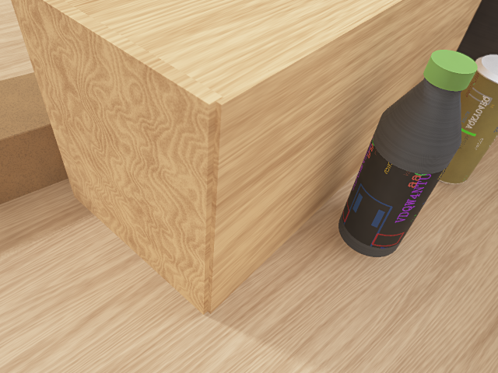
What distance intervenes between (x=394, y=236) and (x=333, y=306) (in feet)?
0.27

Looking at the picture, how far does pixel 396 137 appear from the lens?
0.985 feet

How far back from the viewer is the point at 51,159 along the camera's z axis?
0.39 metres

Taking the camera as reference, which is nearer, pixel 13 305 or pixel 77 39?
pixel 77 39

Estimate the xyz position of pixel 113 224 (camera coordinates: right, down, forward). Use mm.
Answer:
(-120, 33, 368)

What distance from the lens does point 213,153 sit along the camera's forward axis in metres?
0.21

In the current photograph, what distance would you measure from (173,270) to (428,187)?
0.21 meters

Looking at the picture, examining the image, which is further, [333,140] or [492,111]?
[492,111]

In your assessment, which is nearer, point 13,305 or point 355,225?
point 13,305

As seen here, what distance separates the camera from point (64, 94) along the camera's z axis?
28.9cm

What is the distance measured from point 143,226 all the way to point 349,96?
0.607 feet

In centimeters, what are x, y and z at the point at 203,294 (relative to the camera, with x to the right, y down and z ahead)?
(-3.4, 8.0, 31.0)

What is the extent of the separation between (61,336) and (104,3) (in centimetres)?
23.7

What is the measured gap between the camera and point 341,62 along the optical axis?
0.870 ft

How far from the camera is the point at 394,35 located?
1.029ft

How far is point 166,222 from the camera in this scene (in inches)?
11.26

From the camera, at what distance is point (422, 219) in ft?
1.40
